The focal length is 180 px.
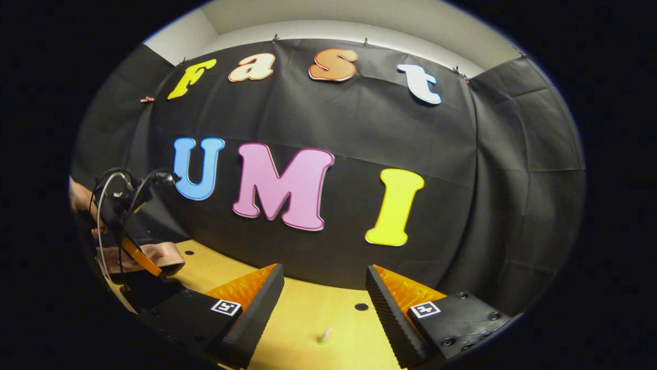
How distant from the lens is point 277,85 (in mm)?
582

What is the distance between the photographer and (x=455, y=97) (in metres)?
0.54

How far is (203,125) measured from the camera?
0.58 m

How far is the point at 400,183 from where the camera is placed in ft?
1.84

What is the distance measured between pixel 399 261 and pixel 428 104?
0.72 meters

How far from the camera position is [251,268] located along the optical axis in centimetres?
68.2

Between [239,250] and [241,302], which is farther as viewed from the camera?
[239,250]

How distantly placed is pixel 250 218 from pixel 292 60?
2.657ft

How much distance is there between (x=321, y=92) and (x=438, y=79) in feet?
1.86

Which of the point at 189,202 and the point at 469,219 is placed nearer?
the point at 469,219

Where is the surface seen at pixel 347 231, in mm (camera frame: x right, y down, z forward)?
(67, 185, 584)

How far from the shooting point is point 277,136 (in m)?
0.58

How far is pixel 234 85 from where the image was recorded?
58.2cm

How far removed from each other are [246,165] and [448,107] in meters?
0.87

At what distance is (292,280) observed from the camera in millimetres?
663

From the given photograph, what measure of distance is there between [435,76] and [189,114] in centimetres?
119.4

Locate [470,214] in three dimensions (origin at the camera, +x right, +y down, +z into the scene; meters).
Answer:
(0.608, 0.136, 0.550)

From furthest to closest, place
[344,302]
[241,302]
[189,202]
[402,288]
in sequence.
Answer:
[189,202]
[344,302]
[402,288]
[241,302]

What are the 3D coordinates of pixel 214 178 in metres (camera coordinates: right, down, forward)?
(-0.460, -0.034, 0.595)

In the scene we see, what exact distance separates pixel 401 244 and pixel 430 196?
22.6 centimetres

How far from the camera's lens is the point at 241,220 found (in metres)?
0.61

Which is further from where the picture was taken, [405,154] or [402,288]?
[405,154]

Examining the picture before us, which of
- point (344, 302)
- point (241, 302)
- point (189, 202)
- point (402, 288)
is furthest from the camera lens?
point (189, 202)
